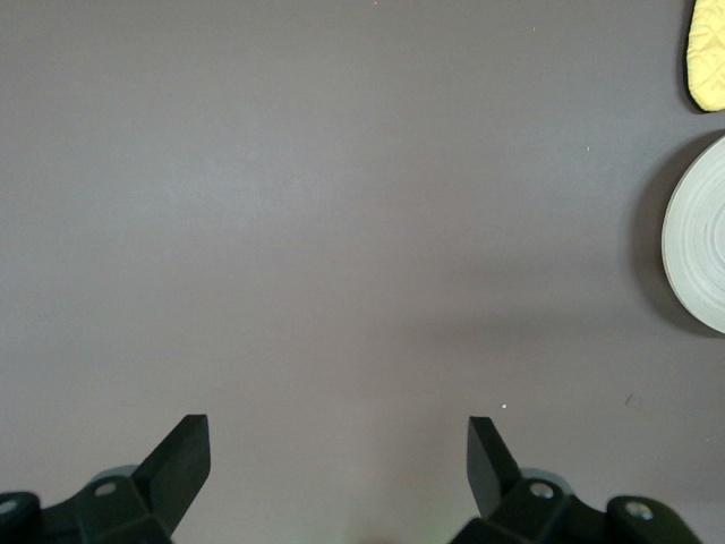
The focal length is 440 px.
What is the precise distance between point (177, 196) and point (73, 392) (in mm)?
352

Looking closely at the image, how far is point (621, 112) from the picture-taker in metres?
0.608

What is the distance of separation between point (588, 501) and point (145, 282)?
762mm

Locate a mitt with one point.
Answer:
(708, 51)

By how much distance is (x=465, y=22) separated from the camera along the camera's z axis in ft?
1.955

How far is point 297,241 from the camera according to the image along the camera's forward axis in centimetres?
64.0

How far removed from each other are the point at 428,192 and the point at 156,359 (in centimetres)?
48.1

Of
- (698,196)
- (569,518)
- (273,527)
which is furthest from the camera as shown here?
(273,527)

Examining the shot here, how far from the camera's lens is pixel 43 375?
67.6 cm

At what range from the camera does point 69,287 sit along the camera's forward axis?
0.657m

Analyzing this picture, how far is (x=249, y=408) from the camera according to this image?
67.6 centimetres

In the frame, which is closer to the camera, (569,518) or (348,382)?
(569,518)

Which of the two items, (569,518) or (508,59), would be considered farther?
(508,59)

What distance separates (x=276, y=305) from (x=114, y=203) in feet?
0.917

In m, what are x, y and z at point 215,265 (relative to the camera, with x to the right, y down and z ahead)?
(-0.222, -0.017, 0.647)

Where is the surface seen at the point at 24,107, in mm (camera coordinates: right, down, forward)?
(-489, -243, 623)

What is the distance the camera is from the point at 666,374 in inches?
25.80

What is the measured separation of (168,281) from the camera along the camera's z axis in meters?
0.652
